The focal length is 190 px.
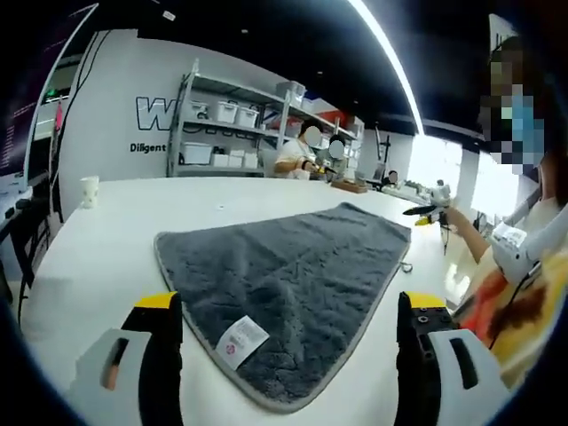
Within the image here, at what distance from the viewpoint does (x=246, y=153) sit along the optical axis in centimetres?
267.2

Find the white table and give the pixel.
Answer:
[98, 266]

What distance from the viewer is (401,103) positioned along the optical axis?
327.5 centimetres

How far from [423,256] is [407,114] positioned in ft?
16.856

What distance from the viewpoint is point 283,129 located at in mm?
2612

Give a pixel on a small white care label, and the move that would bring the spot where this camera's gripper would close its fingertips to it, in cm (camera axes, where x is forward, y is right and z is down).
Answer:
(241, 342), offset (1.2, -3.8, 6.5)

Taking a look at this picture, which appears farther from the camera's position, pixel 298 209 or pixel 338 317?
pixel 298 209

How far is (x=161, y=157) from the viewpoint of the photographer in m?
2.057

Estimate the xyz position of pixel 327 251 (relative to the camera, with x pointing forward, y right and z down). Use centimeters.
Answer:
(36.3, 8.0, 7.7)

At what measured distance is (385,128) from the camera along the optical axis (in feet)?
16.294

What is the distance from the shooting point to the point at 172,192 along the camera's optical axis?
62.5 centimetres

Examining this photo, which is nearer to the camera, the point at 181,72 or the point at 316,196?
the point at 316,196

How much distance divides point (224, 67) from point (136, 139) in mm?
1699

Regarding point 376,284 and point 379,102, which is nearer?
point 376,284

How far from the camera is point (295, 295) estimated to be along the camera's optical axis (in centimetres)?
22.7

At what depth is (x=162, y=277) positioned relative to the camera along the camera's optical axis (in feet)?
0.663

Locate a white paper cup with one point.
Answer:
[90, 191]

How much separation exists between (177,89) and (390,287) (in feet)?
9.666

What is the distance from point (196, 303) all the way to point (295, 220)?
371 millimetres

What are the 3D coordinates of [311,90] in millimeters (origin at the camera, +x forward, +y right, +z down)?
(3627, 556, -2787)
